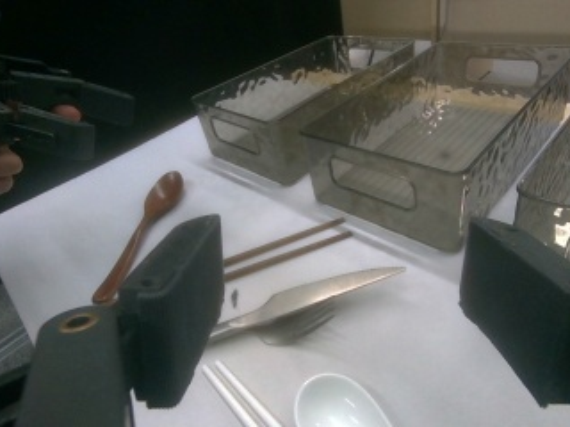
> What distance is the brown wooden spoon at [139, 237] from the camera at?
A. 15.7 inches B. 7.2 inches
A.
> Estimate the camera's range to the surface at [230, 187].
A. 9.5 inches B. 17.3 inches
B.
> Farther one, the surface at [373, 301] or the surface at [305, 32]?
A. the surface at [305, 32] B. the surface at [373, 301]
A.
> Length of the straight line joining the surface at [305, 32] and the brown wooden spoon at [139, 237]?
A. 30.5 inches B. 8.2 inches C. 58.9 inches D. 15.8 inches
C.
> Which sits in front relative to the camera, the surface at [195, 198] or the surface at [357, 353]?
A. the surface at [357, 353] B. the surface at [195, 198]
A.
> Tell me how far it is between the surface at [462, 253] and the surface at [230, 187].
A. 6.1 inches B. 10.0 inches C. 16.5 inches
B.
> What distance separates the surface at [462, 253] from the camera?
A. 17.9 inches B. 11.5 inches C. 4.8 inches D. 7.4 inches
B.
> So how far away from us is the surface at [241, 401] in this picture?
A. 4.7 inches B. 9.4 inches
B.
